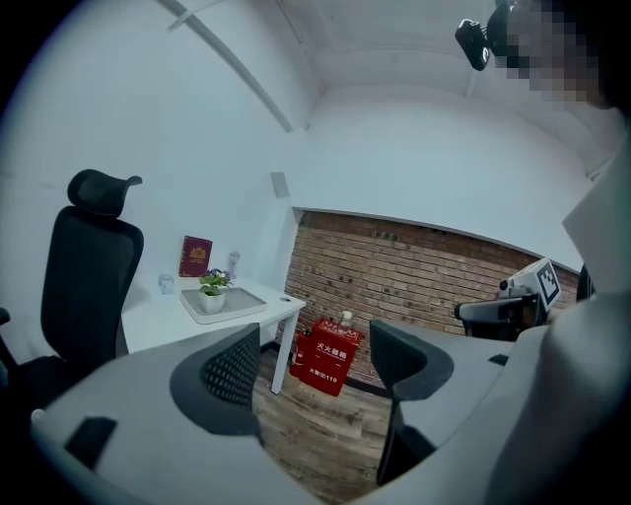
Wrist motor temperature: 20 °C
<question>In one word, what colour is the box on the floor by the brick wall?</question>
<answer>Red</answer>
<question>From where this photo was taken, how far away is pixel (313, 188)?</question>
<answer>46.7 inches</answer>
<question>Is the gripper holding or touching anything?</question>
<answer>No, nothing can be seen held or touched by a gripper in this view.</answer>
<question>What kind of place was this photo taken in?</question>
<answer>It looks like an office room with white walls, a brick section and a wood-look floor.</answer>
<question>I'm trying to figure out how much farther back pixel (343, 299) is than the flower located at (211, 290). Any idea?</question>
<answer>28.4 inches</answer>
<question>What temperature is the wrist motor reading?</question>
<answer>The wrist motor is reading 20 °C.</answer>
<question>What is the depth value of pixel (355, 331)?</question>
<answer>40.5 inches</answer>
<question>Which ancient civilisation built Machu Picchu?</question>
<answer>The Inca</answer>
